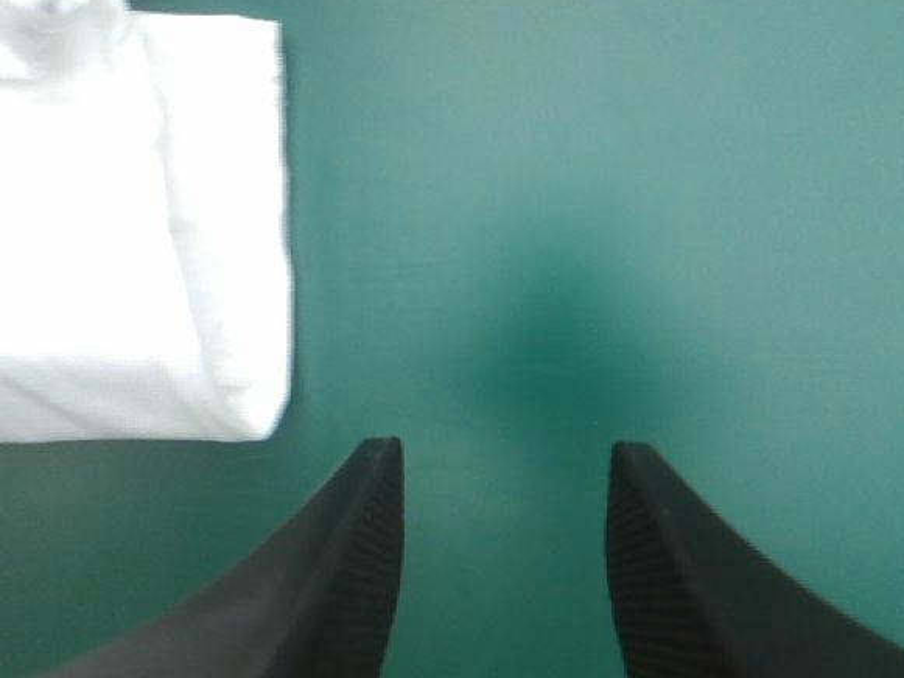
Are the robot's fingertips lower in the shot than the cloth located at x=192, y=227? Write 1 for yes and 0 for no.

1.

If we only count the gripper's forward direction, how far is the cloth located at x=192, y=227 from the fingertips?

11.6 cm from the fingertips.

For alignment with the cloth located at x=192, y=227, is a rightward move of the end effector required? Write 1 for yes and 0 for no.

0

